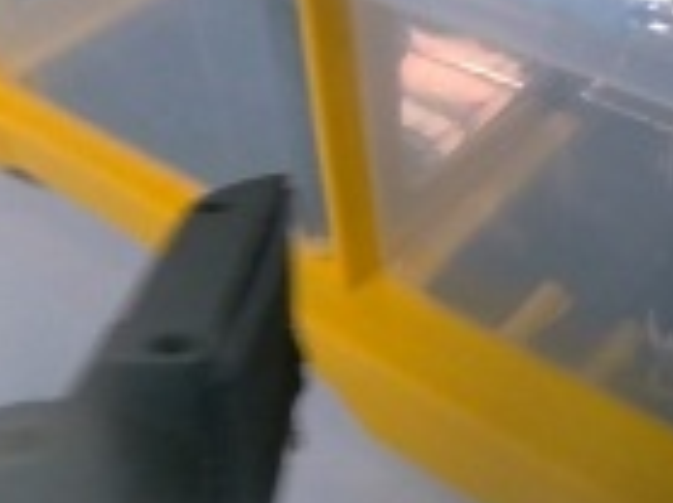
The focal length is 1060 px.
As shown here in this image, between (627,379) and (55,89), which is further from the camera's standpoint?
(55,89)

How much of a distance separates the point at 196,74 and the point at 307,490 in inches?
3.00

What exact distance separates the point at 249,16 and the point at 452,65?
1.65 inches

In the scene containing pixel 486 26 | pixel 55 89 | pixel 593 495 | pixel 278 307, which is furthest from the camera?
pixel 55 89

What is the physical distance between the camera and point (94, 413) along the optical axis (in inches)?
3.02

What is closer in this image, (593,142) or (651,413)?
(593,142)

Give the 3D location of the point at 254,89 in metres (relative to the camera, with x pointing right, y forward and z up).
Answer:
(-0.014, 0.181, 0.028)

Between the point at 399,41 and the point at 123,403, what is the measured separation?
8.4 centimetres

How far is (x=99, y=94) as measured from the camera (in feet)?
0.717

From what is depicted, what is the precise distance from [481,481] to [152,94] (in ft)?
0.313

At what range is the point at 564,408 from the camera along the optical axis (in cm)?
16.1

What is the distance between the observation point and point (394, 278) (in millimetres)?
182

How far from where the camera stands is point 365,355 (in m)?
0.174

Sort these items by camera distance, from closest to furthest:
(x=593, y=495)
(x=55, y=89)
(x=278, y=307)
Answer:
(x=278, y=307)
(x=593, y=495)
(x=55, y=89)

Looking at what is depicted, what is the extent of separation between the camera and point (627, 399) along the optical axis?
0.519ft

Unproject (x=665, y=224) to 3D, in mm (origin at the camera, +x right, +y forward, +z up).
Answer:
(43, 135, 3)

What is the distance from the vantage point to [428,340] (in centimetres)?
17.4

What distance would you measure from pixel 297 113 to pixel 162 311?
91mm

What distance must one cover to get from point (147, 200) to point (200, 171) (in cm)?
1.3

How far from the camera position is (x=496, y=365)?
0.552ft

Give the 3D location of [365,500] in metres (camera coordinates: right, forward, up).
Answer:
(0.005, 0.183, -0.042)

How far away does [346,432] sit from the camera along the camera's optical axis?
7.61 inches

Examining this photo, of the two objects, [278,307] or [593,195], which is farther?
[593,195]
